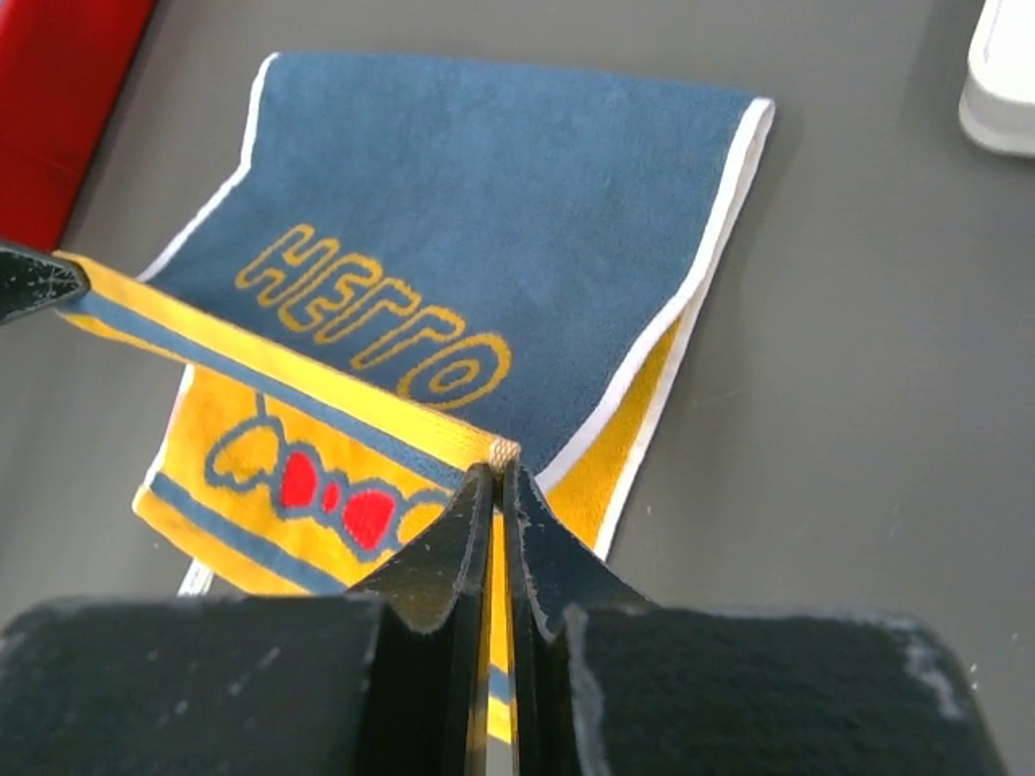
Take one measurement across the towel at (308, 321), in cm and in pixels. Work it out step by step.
Actual span ≈ 25.5 cm
Edges: (77, 301), (681, 354)
Apparent span = sqrt((681 - 77)^2 + (354 - 301)^2) = 606 px
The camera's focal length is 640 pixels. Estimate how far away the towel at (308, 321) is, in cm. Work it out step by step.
Depth = focal length * actual span / apparent span = 640 * 25.5 / 606 = 26.9 cm
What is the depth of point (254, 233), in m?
0.325
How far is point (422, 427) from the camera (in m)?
0.157
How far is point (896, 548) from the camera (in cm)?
20.3
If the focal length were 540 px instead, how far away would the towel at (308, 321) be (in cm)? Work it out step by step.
Depth = focal length * actual span / apparent span = 540 * 25.5 / 606 = 22.7 cm
